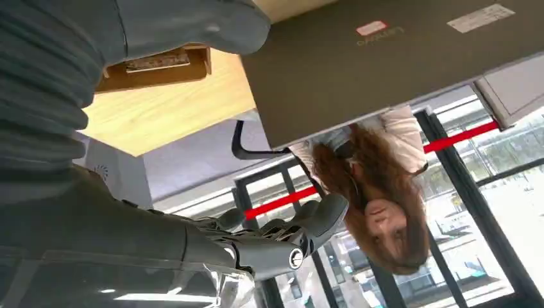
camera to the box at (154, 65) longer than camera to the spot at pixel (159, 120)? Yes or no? no
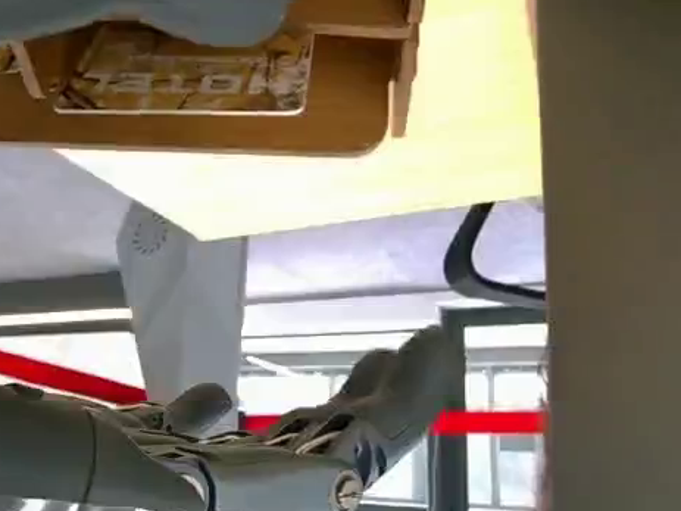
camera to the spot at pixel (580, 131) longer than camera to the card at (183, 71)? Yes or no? yes
